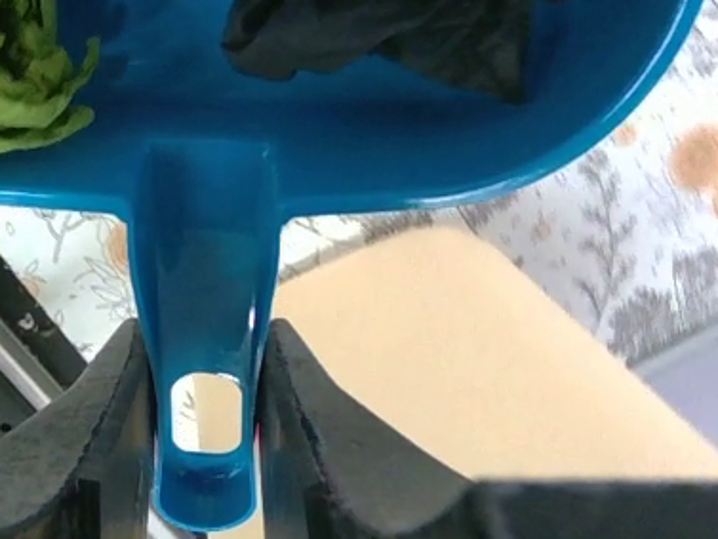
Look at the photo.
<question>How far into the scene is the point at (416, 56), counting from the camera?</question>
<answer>0.123 meters</answer>
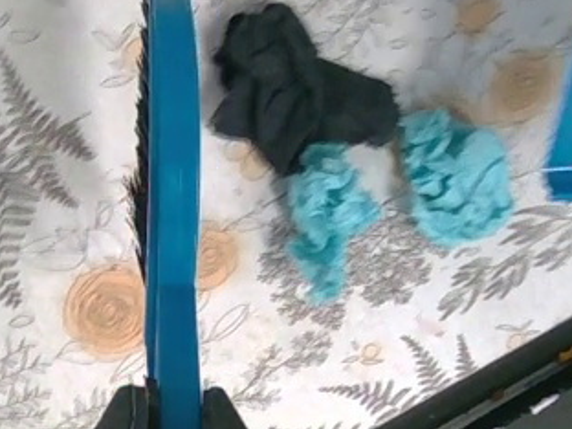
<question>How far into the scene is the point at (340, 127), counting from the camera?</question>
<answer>0.302 meters</answer>
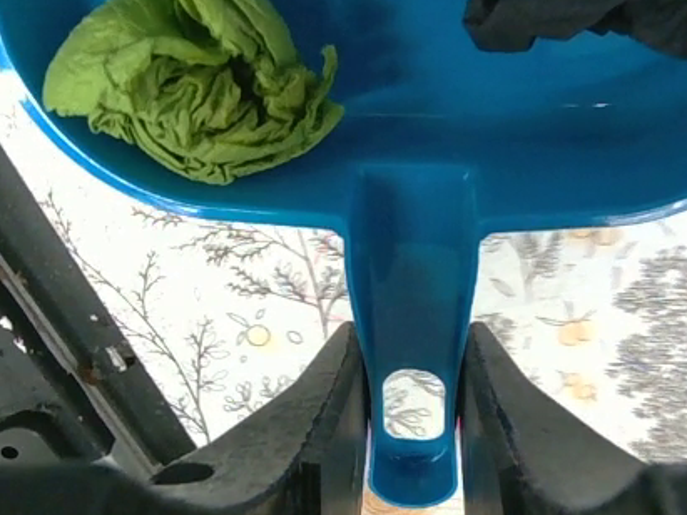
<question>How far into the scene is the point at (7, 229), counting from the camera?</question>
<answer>0.265 meters</answer>
